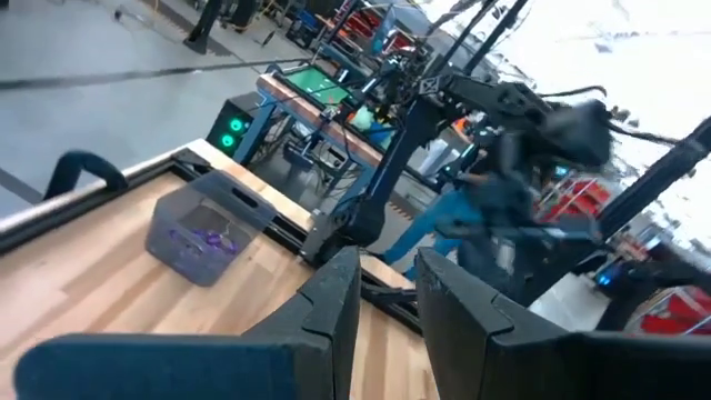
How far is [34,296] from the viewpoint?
402 millimetres

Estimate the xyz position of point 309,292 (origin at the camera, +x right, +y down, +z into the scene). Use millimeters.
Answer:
(-10, 18, 74)

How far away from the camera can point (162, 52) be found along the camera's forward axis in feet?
10.727

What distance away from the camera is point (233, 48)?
450.7 cm

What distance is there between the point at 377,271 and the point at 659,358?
86.4cm

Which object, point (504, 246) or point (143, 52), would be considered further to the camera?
point (143, 52)

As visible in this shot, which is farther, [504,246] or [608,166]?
[504,246]

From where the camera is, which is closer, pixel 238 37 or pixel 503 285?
pixel 503 285

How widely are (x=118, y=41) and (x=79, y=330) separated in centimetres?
334.8

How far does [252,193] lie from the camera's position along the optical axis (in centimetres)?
70.2

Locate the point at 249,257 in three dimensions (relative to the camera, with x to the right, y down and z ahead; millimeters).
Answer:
(-199, 100, 662)

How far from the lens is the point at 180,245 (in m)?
0.520

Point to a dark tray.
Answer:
(206, 235)

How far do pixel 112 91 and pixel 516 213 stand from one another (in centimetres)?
274.7

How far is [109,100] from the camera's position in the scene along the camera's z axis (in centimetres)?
225.6

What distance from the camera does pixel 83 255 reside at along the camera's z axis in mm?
472

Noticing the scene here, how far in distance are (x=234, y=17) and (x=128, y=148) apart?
350.1 centimetres

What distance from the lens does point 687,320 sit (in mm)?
3204
